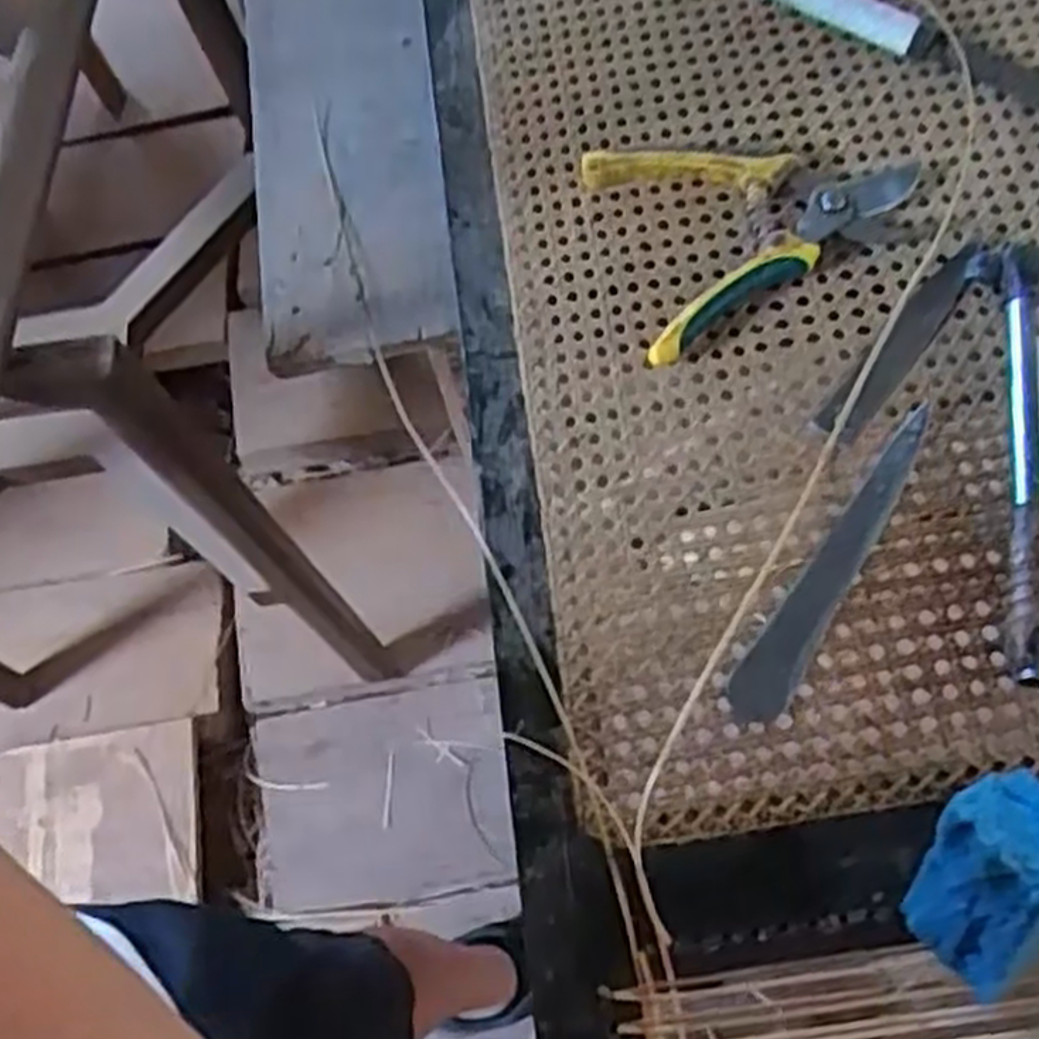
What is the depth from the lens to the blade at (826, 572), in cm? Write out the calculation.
Opposite edges: (928, 417), (732, 713)
Actual size parallel to the image plane ~ 17.6 cm
Size in the image = sqrt((928 - 732)**2 + (713 - 417)**2) = 355 px
Focal length ~ 1090 px
Distance = focal length * actual size / size in the image = 1090 * 17.6 / 355 = 54.0 cm
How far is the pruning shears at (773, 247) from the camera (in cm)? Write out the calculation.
Opposite edges: (580, 182), (919, 182)
Actual size parallel to the image plane ~ 19.0 cm
Size in the image = 919 - 580 = 339 px
Distance = focal length * actual size / size in the image = 1090 * 19.0 / 339 = 61.1 cm
